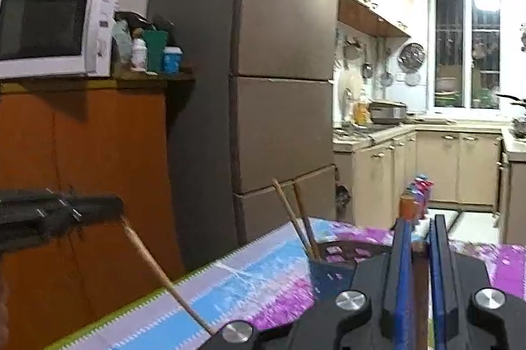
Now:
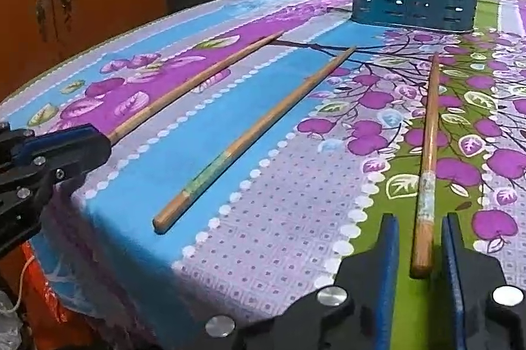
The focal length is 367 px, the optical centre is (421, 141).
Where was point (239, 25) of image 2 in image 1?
hidden
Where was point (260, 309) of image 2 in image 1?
out of view
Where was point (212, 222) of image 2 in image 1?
out of view
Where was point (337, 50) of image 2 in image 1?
out of view
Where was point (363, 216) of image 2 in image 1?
out of view
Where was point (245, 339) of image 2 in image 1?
on the gripper
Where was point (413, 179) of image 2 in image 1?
out of view
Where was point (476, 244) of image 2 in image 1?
out of view
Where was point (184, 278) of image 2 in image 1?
out of view
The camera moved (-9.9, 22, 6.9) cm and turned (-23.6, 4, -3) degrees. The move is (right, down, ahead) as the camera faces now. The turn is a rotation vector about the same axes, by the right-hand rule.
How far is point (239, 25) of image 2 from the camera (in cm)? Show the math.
Match in image 1: hidden, so can't triangulate
Depth ~ 38.5 cm
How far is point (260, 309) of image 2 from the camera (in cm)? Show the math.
Match in image 1: out of view, so can't triangulate
Depth ~ 9.9 cm
